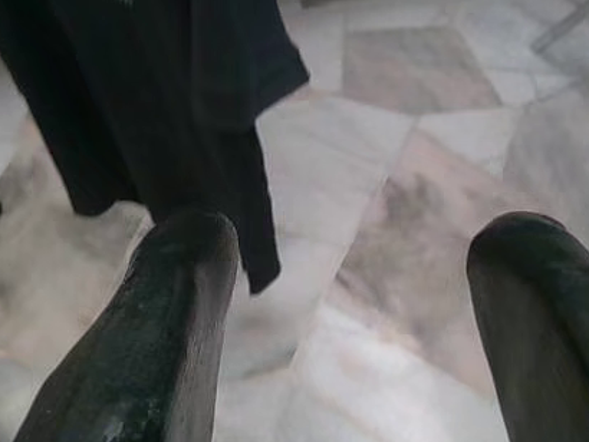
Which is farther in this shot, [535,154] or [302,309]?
[535,154]

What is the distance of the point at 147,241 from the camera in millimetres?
86

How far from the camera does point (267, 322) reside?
2.658 feet

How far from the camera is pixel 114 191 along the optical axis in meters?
0.691

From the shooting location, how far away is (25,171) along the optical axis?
102.3cm

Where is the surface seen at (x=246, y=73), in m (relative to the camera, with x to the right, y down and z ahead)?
(-0.028, -0.086, 0.341)

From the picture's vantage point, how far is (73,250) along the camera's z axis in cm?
91.2

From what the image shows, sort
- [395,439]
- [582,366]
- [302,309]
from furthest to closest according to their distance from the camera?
1. [302,309]
2. [395,439]
3. [582,366]

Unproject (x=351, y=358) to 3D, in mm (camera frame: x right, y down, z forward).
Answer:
(76, 183, 770)

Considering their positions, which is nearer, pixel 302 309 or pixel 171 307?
pixel 171 307

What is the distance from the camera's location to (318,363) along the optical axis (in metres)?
0.769

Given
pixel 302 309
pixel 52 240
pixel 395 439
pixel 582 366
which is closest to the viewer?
pixel 582 366

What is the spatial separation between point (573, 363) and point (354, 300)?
75.8 cm

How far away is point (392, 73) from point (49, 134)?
681mm

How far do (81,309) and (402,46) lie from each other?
0.750 meters

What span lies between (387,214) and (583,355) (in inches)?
32.87

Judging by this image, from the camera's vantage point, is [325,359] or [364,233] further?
[364,233]

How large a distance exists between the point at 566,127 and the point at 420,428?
57.2 centimetres

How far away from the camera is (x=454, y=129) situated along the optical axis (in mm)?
980

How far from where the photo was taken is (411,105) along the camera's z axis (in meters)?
1.024

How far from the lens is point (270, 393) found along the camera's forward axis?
0.752m

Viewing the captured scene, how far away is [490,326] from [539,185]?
879 millimetres

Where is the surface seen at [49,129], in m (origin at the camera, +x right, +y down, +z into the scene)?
(-0.241, -0.090, 0.576)
